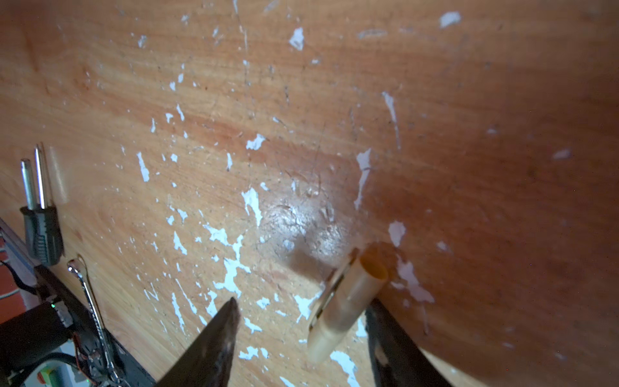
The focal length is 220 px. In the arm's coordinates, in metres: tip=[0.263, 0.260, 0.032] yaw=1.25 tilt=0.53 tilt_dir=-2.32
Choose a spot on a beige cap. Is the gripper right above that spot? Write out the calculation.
Beige cap: at (348, 302)
Spot straight below the gripper: (315, 287)
Gap right in the picture ~ 0.020 m
Gap up in the picture ~ 0.010 m, ignoring height (the point only appears below the landing spot because of the viewpoint)
Picture right, in the arm's axes = (cos(yaw), sin(yaw)) = (cos(1.25), sin(1.25)) = (0.315, 0.949)
Picture up, in the arm's axes = (-sin(yaw), cos(yaw)) = (-0.949, 0.315)
Move = gap right * picture right + gap up * picture up = 0.020 * (0.315, 0.949) + 0.010 * (-0.949, 0.315) = (-0.003, 0.022) m
Target = tip + move = (0.263, 0.260) + (-0.003, 0.022) = (0.260, 0.282) m
Length of the move = sqrt((-0.003)**2 + 0.022**2) = 0.022 m
Lined up (within 0.02 m)? 0.022 >= 0.02, so no
